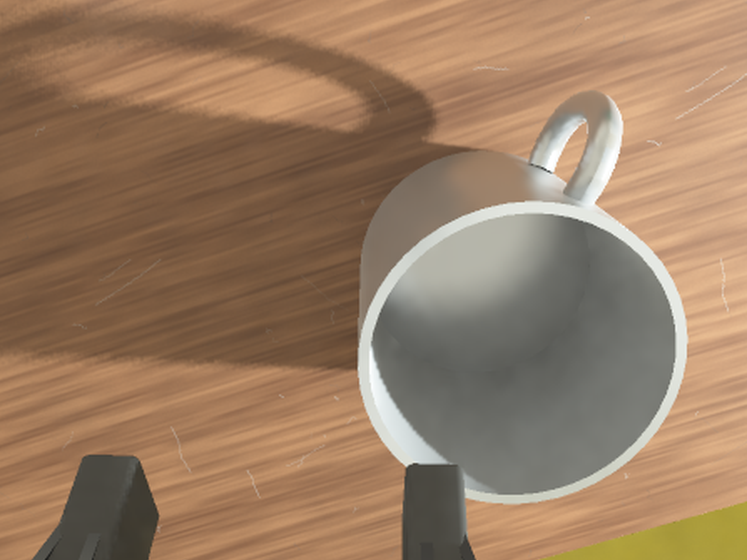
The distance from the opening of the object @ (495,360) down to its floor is 9 cm.
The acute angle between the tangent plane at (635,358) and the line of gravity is 0°.
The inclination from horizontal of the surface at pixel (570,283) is 0°.
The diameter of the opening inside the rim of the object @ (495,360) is 9 cm.
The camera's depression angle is 71°.
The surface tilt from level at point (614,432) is 90°.
